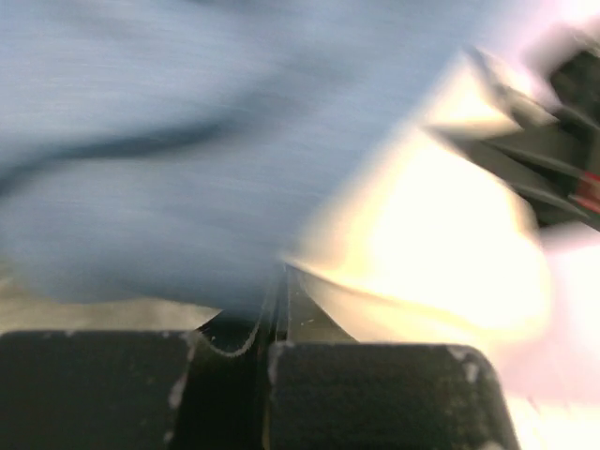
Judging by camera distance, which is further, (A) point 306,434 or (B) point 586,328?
(B) point 586,328

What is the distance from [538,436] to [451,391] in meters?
0.53

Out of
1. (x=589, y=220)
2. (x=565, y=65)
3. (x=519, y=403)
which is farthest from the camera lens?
(x=519, y=403)

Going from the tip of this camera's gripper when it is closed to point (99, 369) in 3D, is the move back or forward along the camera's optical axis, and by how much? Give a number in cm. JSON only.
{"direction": "back", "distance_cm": 11.7}

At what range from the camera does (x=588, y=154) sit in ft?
0.65

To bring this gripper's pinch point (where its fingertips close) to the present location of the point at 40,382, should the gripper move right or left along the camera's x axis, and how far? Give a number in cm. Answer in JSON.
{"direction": "left", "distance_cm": 1.6}

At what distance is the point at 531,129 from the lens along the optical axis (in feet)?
0.67

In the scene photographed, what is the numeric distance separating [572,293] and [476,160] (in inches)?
22.63

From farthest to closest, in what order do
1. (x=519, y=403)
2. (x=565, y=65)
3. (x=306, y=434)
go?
(x=519, y=403)
(x=565, y=65)
(x=306, y=434)

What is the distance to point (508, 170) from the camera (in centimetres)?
19.4

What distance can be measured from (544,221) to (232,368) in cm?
21.3

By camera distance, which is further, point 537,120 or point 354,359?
point 537,120

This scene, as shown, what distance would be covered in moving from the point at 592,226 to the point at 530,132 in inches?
2.33

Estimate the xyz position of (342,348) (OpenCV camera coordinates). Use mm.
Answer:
(4, 11, 34)

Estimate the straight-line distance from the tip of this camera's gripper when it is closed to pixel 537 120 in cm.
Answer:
17.5

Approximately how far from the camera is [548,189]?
194 mm

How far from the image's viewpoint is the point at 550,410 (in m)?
0.46

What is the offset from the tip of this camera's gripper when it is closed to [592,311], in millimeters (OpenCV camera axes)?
(485, 120, 443)

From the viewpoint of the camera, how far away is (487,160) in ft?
0.63

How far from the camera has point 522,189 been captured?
0.625ft

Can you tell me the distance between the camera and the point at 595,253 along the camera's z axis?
58.5 centimetres

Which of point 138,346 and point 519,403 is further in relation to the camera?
point 519,403

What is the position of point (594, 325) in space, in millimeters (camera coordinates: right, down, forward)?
(474, 157, 580)

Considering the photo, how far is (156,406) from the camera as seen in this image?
0.100 ft

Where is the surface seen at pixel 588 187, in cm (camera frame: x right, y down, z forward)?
(15.1, -2.1, 18.9)

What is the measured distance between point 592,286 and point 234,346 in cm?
72.4

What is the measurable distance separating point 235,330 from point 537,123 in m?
0.21
